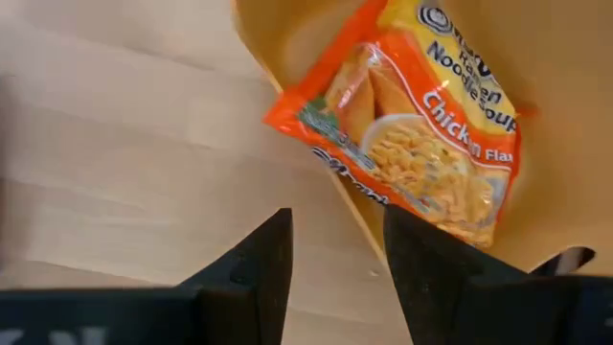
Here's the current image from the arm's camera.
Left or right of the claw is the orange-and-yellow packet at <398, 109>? Right
